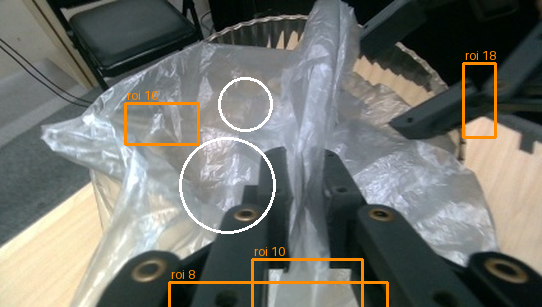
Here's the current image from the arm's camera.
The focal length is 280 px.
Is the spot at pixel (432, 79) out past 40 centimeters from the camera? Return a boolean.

false

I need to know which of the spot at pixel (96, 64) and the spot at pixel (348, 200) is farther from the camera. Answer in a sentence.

The spot at pixel (96, 64) is farther.

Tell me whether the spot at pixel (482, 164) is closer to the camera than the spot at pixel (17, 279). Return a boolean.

false

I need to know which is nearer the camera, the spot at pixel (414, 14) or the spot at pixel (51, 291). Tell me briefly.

the spot at pixel (414, 14)

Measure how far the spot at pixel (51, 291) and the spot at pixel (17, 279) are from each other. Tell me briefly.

Around 5.0 centimeters, point to point.

